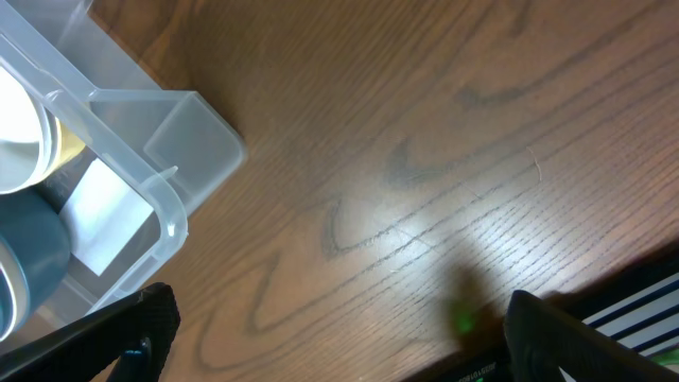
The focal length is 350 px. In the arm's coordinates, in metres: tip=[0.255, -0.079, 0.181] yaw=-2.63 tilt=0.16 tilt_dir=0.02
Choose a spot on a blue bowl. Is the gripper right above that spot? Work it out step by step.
Blue bowl: at (21, 264)
Where the gripper would land: (373, 150)
Offset right in the picture: about -0.280 m
Offset up in the picture: about -0.090 m
Picture right, in the arm's axes = (cos(yaw), sin(yaw)) = (cos(-2.63), sin(-2.63)) = (-0.872, -0.490)
Picture up, in the arm's axes = (-sin(yaw), cos(yaw)) = (0.490, -0.872)
Move = offset right * picture right + offset up * picture up = -0.280 * (-0.872, -0.490) + (-0.090) * (0.490, -0.872) = (0.200, 0.216) m
Target = tip + move = (0.255, -0.079) + (0.200, 0.216) = (0.455, 0.137) m
Length of the move = sqrt(0.200^2 + 0.216^2) = 0.294 m
Lined up (within 0.02 m)? 0.294 >= 0.02, so no
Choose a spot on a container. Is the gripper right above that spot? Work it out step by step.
Container: at (159, 138)
Where the gripper would land: (373, 150)
Offset right in the picture: about -0.184 m
Offset up in the picture: about 0.005 m
Picture right, in the arm's axes = (cos(yaw), sin(yaw)) = (cos(-2.63), sin(-2.63)) = (-0.872, -0.490)
Picture up, in the arm's axes = (-sin(yaw), cos(yaw)) = (0.490, -0.872)
Move = offset right * picture right + offset up * picture up = -0.184 * (-0.872, -0.490) + 0.005 * (0.490, -0.872) = (0.163, 0.086) m
Target = tip + move = (0.255, -0.079) + (0.163, 0.086) = (0.418, 0.007) m
Length of the move = sqrt(0.163^2 + 0.086^2) = 0.184 m
Lined up (within 0.02 m)? 0.184 >= 0.02, so no
